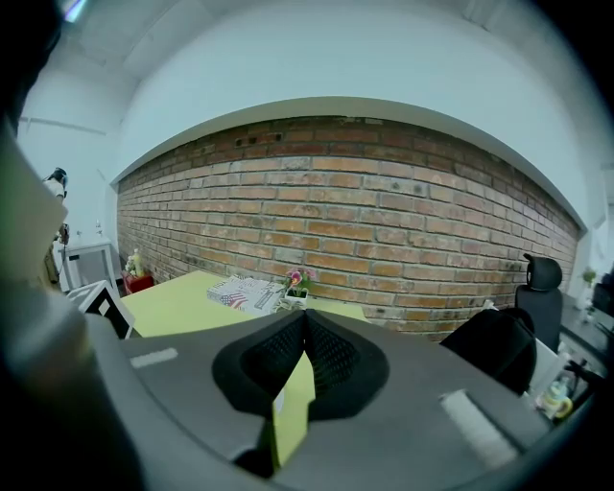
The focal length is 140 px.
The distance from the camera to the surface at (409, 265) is 45.4 cm.
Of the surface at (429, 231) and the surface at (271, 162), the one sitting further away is the surface at (271, 162).
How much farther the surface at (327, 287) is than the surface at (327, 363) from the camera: 46.5 cm.
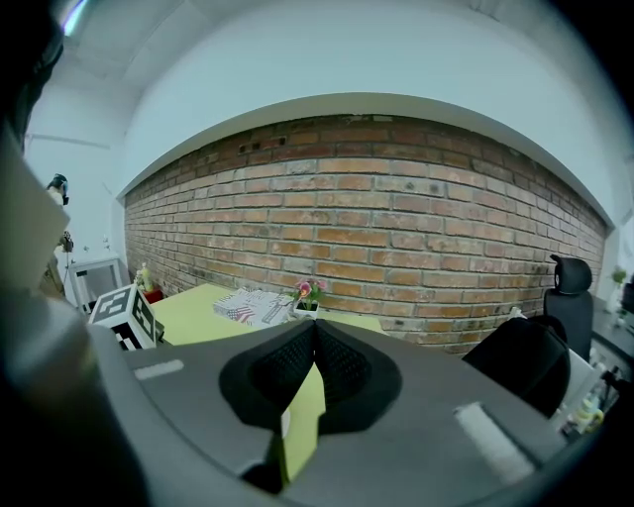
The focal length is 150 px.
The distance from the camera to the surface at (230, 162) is 54.9 cm.
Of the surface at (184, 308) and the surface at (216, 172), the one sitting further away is the surface at (216, 172).
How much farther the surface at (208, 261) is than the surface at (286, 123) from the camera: 17.1 cm.
